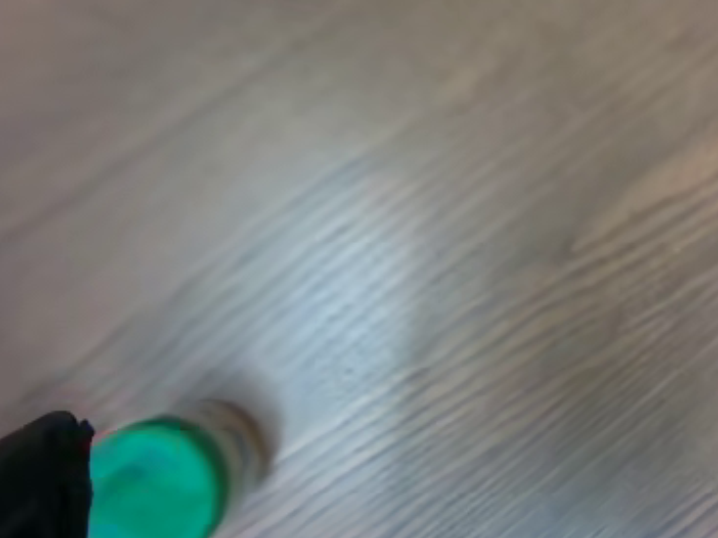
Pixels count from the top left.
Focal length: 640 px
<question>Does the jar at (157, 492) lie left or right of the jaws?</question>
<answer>My answer: left.</answer>
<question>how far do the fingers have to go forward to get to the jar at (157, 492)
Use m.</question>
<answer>Something like 0.138 meters.</answer>
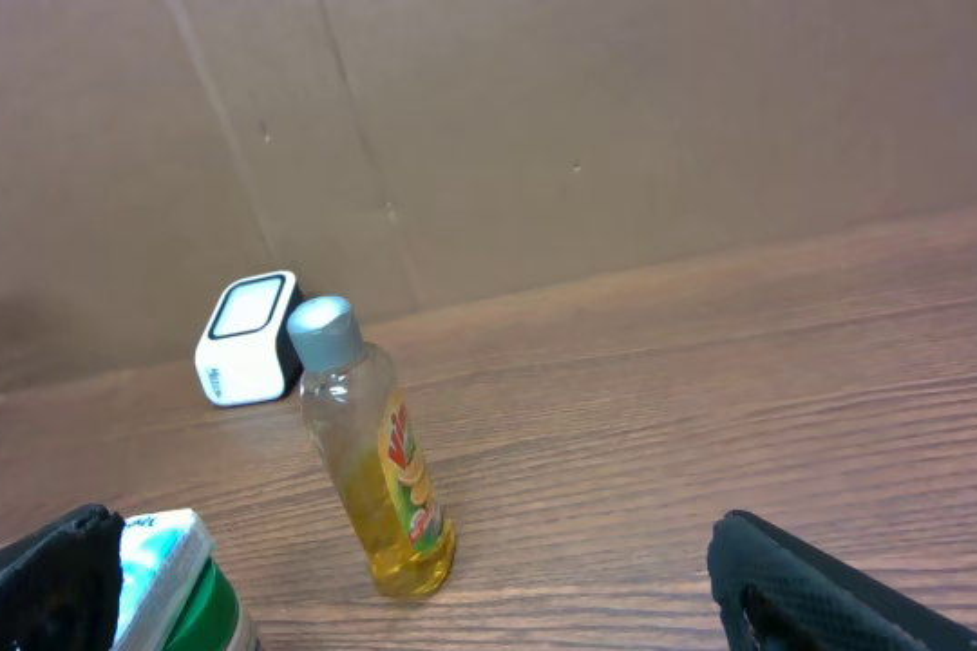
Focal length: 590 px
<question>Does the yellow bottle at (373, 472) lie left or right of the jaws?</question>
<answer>My answer: left.</answer>
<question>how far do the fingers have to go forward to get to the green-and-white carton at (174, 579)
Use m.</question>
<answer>Something like 0.097 meters.</answer>
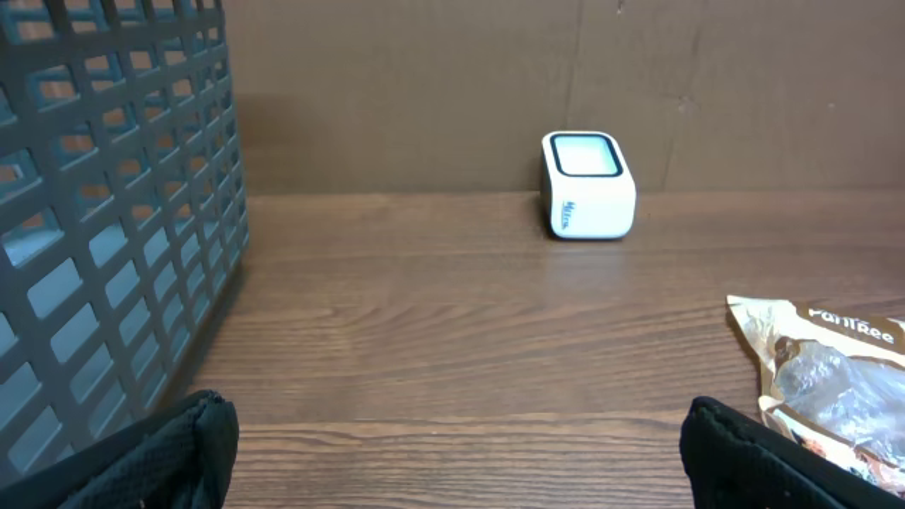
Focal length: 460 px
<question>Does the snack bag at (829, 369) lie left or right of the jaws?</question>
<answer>My answer: right.</answer>
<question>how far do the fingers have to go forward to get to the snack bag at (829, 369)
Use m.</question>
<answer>Something like 0.151 meters.</answer>
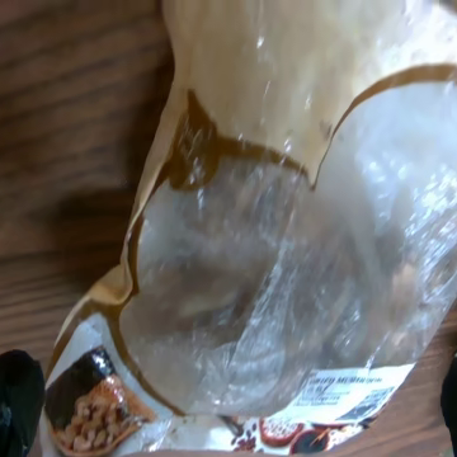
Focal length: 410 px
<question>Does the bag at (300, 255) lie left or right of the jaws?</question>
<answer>My answer: right.</answer>
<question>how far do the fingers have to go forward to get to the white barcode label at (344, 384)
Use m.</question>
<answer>Something like 0.027 meters.</answer>
